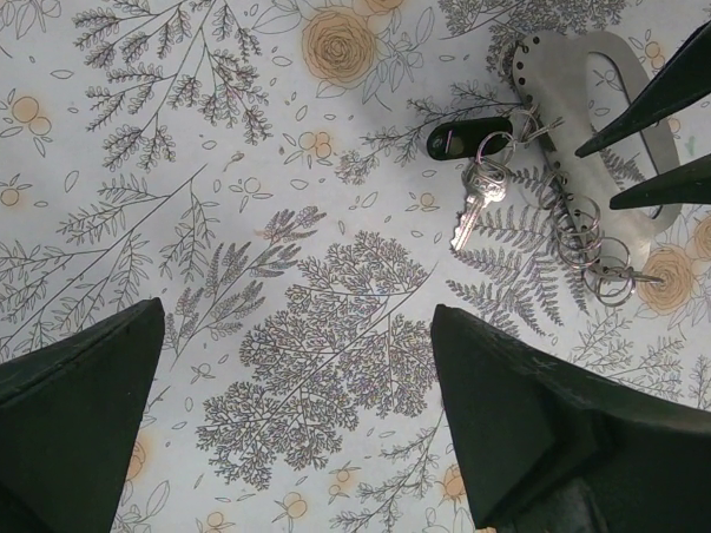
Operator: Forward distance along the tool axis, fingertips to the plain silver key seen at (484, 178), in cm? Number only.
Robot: 13.1
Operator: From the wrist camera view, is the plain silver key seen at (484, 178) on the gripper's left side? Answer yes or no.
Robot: no
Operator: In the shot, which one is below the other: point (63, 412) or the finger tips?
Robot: point (63, 412)
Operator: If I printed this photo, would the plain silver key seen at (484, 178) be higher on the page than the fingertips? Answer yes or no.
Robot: yes
